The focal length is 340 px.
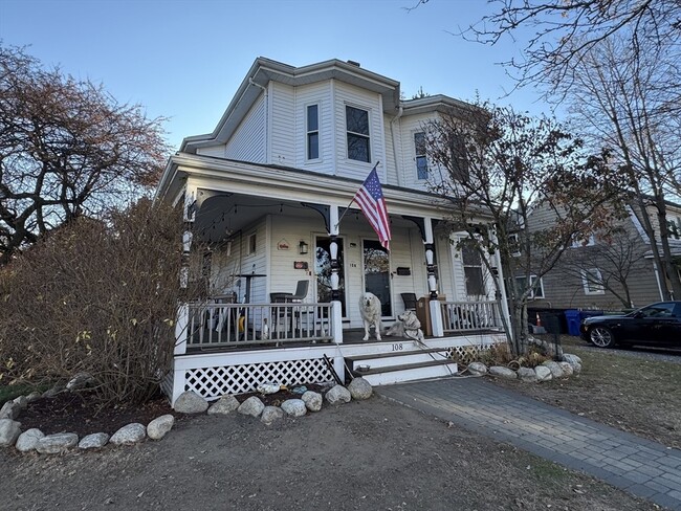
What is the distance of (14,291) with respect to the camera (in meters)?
4.90

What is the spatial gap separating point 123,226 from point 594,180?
26.5 feet

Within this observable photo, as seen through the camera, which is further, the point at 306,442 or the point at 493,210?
the point at 493,210

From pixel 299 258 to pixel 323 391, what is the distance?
3.51m

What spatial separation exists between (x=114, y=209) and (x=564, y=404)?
22.6 ft

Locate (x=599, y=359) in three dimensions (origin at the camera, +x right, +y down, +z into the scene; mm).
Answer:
(5919, 2379, 7781)

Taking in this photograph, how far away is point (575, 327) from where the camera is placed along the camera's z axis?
1242 centimetres

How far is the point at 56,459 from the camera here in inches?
131

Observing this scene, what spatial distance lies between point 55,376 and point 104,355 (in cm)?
96

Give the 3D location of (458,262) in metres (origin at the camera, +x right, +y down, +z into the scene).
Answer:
(3.37, 0.19, 9.73)

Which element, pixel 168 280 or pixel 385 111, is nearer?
pixel 168 280

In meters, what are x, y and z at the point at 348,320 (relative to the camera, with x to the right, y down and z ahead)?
(0.19, 1.57, 8.17)

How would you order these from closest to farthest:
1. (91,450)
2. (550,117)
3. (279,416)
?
1. (91,450)
2. (279,416)
3. (550,117)

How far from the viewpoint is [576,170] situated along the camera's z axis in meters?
6.67

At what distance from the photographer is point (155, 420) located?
384cm

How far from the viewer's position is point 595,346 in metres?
10.2

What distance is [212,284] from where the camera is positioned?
5355 millimetres

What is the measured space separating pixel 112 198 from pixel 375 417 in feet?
41.7

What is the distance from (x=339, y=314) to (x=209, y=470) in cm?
332

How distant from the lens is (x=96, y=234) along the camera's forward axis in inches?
177

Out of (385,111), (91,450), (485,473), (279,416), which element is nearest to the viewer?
(485,473)

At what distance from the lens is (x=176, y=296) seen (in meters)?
4.56

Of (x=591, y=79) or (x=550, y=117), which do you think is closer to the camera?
(x=550, y=117)
